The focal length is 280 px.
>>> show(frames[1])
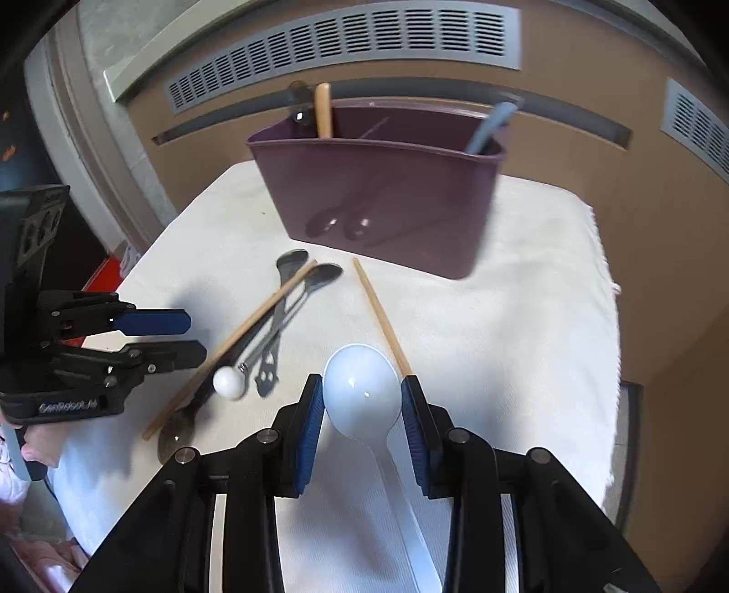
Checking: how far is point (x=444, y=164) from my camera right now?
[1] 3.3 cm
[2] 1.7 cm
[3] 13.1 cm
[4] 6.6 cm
3
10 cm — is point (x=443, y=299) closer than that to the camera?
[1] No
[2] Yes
1
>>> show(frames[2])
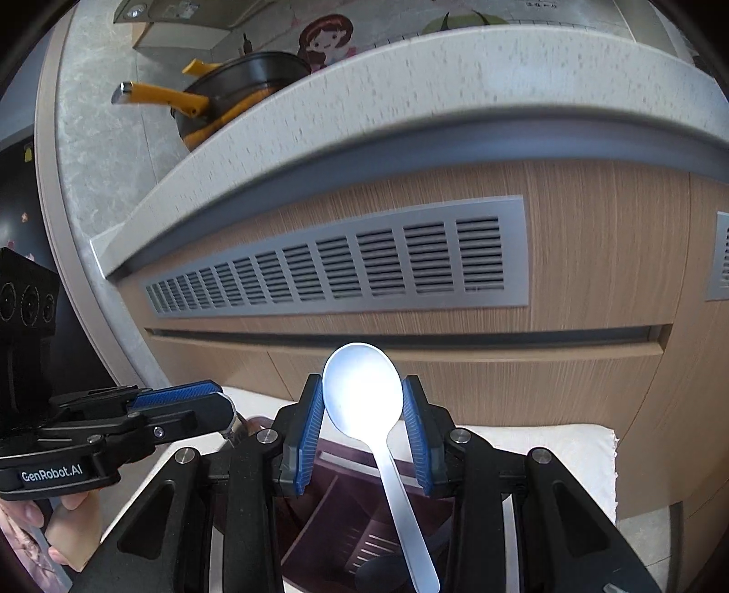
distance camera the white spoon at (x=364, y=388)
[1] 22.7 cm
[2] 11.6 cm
2
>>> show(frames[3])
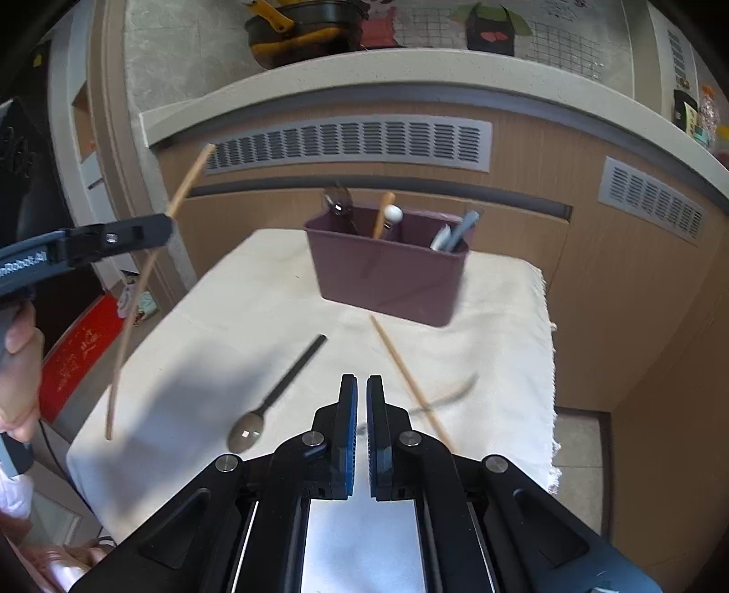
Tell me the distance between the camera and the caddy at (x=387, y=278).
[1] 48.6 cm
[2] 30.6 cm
2
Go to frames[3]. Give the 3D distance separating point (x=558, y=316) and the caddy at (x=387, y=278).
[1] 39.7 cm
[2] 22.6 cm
1
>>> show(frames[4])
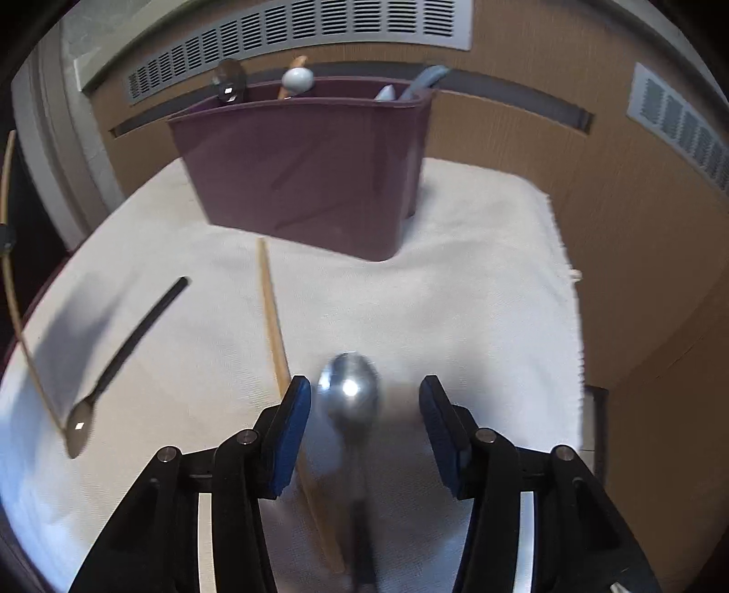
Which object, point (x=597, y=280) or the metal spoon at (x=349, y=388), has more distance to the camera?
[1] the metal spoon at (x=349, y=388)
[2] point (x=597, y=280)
2
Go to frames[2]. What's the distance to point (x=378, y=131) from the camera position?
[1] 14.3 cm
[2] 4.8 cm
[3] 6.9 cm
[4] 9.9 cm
1
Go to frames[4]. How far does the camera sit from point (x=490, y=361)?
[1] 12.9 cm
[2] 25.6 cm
1
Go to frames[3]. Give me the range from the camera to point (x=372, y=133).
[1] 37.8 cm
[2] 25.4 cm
1
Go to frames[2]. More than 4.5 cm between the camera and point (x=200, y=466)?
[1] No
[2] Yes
2
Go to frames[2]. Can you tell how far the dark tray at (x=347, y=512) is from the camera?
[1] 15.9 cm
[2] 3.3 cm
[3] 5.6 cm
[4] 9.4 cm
1
